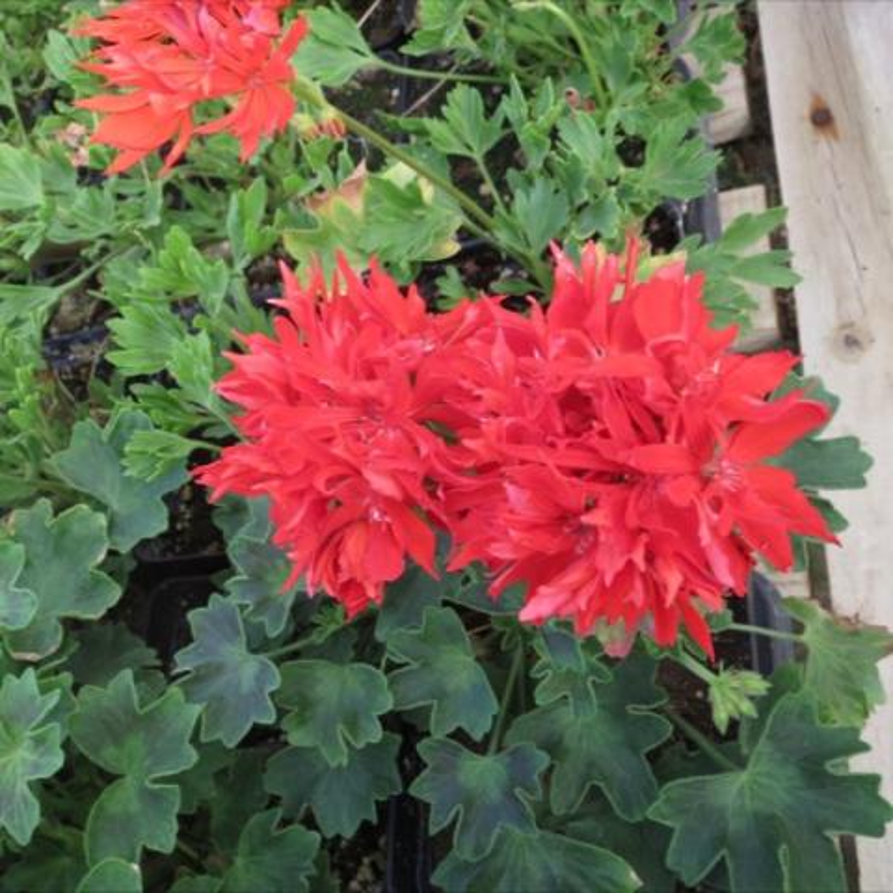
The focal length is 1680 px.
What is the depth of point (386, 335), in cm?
47.0
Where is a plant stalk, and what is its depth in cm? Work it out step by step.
Location: (506, 698)
Edges: (492, 752), (521, 644)
Size in pixels = sqrt((521 - 492)**2 + (752 - 644)**2) = 112 px
Real size ~ 3.9 cm
Distance = focal length * real size / size in pixels = 1680 * 3.9 / 112 = 58.5 cm
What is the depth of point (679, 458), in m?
0.426
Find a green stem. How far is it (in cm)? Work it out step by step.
Location: (430, 175)
Edges: (298, 80), (549, 276)
Size in pixels = sqrt((549 - 298)**2 + (276 - 80)**2) = 318 px
Real size ~ 12.0 cm
Distance = focal length * real size / size in pixels = 1680 * 12.0 / 318 = 63.4 cm
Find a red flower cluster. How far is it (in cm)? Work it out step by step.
Location: (523, 445)
Edges: (222, 389), (791, 479)
Size in pixels = sqrt((791 - 222)**2 + (479 - 389)**2) = 576 px
Real size ~ 15.2 cm
Distance = focal length * real size / size in pixels = 1680 * 15.2 / 576 = 44.3 cm
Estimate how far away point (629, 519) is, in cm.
42.9
